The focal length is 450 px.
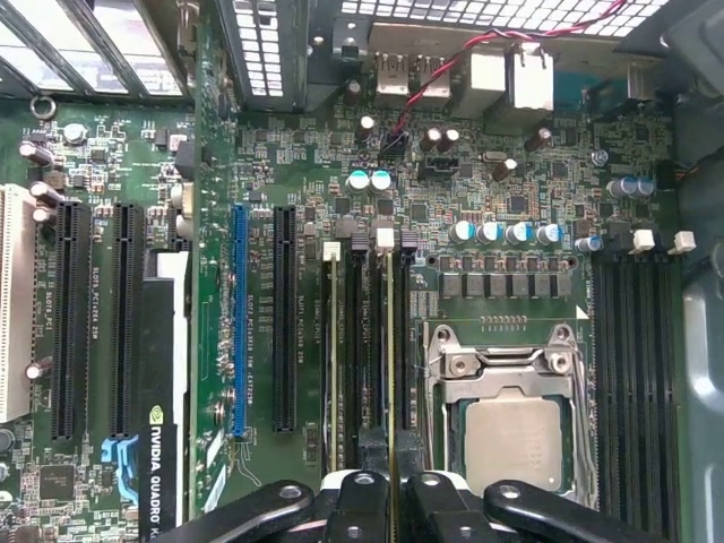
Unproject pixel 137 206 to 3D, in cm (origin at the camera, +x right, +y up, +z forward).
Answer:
(-8.6, 2.8, 17.2)

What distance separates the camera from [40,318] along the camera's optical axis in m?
0.172

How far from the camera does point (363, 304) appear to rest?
0.617 ft

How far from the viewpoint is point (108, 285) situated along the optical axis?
17.7cm

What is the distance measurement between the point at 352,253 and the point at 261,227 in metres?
0.041

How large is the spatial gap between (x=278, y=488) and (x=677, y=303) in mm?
203

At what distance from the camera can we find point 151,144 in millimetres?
183

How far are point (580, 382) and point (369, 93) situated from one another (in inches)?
6.17

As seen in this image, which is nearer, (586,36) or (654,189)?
(586,36)

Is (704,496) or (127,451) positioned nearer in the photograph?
(127,451)

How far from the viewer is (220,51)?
135mm

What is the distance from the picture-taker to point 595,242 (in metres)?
0.198

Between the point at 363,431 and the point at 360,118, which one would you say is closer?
the point at 363,431

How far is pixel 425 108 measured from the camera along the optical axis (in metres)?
0.193

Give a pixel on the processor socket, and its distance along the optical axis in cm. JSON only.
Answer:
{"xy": [516, 436], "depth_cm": 18.9}

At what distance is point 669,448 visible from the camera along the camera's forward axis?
0.204m

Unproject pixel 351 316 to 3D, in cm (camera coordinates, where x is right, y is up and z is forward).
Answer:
(-0.4, -1.6, 18.6)

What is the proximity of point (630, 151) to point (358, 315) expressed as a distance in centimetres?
15.3
